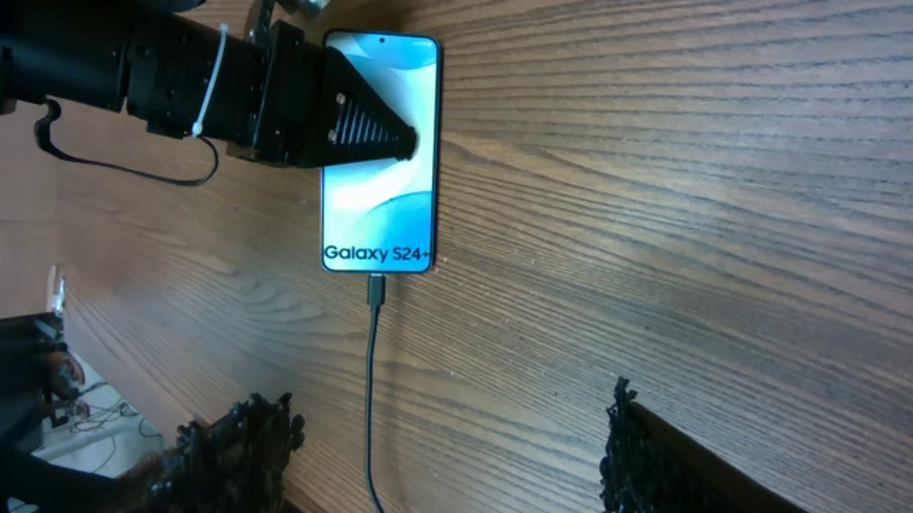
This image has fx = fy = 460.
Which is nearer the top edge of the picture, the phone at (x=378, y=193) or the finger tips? the phone at (x=378, y=193)
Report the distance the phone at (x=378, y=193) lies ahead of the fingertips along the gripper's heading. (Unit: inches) 9.2 in
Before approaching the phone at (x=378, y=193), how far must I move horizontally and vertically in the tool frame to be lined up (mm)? left by 52 mm and down by 23 mm
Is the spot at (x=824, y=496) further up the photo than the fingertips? no
